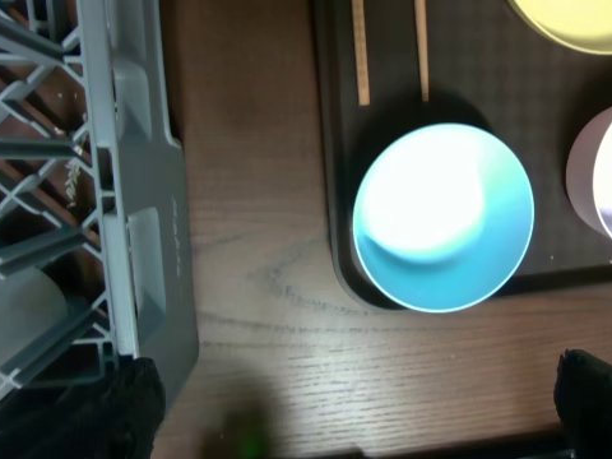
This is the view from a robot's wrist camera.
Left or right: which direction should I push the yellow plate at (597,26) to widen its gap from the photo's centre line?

right

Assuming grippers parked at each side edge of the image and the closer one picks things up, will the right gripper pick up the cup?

yes

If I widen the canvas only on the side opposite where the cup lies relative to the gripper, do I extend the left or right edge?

left

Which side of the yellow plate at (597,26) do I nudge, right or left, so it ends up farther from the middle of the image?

left

